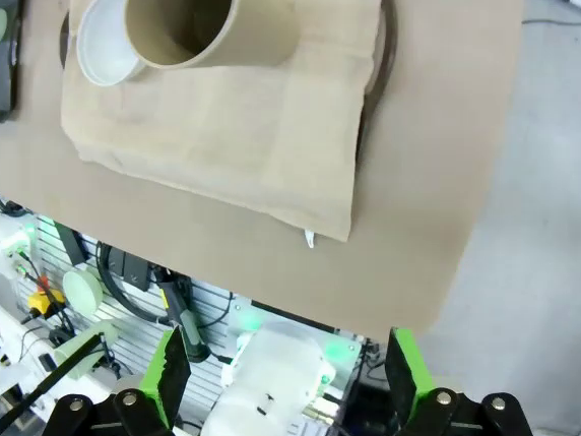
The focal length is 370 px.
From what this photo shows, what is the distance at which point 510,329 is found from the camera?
1260mm

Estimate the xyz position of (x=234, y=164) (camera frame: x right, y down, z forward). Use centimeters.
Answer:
(-5.8, -5.6, 37.7)

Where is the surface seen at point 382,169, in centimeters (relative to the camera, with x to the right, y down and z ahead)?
(8.9, -4.8, 35.0)

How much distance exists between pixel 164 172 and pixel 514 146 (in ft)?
3.720

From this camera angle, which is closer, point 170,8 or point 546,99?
point 170,8

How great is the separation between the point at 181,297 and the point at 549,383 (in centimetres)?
161.6

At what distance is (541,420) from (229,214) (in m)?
1.866

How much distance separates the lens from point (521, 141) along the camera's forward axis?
1.062m

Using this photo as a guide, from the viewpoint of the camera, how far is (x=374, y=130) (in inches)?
13.40

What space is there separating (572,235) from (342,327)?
1180 millimetres

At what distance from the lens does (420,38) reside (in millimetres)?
298

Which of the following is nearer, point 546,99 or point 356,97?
point 356,97

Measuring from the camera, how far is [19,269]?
78.5 centimetres

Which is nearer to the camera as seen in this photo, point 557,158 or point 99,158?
point 99,158

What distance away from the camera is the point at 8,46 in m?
0.452

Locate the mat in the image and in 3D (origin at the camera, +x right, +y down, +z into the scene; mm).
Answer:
(226,123), at (-67, -100, 376)

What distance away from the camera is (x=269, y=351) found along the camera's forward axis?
0.575m

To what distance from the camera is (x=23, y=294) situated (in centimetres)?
93.6
